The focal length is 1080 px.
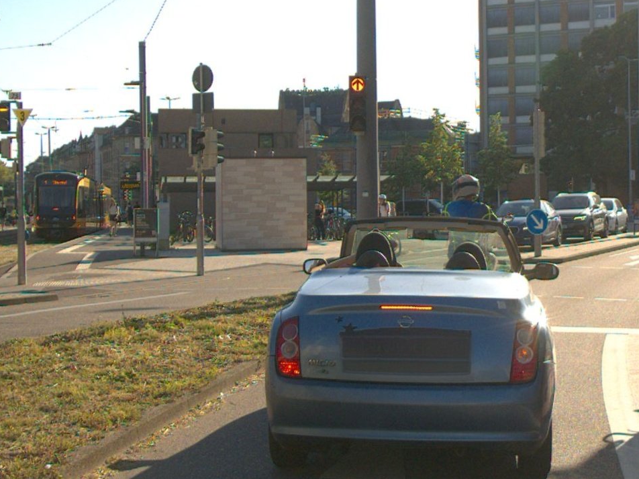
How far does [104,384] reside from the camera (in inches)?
333

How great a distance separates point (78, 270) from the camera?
26.5 meters

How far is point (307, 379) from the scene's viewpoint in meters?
5.89

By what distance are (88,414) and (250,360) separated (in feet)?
8.85

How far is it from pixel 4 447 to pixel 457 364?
2.66 m

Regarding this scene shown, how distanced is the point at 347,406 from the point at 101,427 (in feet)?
6.42

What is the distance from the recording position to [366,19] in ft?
53.6

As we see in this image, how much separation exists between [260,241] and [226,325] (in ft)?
75.7

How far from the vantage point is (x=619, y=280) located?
790 inches

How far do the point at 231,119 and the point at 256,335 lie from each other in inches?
2427

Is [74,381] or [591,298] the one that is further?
[591,298]

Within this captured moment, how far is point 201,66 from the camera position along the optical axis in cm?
2473

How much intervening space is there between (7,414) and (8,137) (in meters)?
12.2

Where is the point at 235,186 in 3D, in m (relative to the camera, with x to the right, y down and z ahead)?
(-2.63, -1.62, 34.63)

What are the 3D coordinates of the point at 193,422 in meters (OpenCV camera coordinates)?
(-0.86, 1.19, 7.55)

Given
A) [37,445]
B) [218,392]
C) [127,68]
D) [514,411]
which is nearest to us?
[514,411]

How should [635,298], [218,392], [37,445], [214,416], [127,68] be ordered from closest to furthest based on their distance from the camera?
[37,445] → [214,416] → [218,392] → [635,298] → [127,68]

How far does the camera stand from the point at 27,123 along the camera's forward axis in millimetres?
22113

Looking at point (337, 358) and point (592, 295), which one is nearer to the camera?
point (337, 358)

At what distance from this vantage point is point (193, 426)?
24.7 ft

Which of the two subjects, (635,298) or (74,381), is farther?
(635,298)

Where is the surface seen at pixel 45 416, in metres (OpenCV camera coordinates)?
(-1.77, 1.10, 7.24)

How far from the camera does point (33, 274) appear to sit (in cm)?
2564
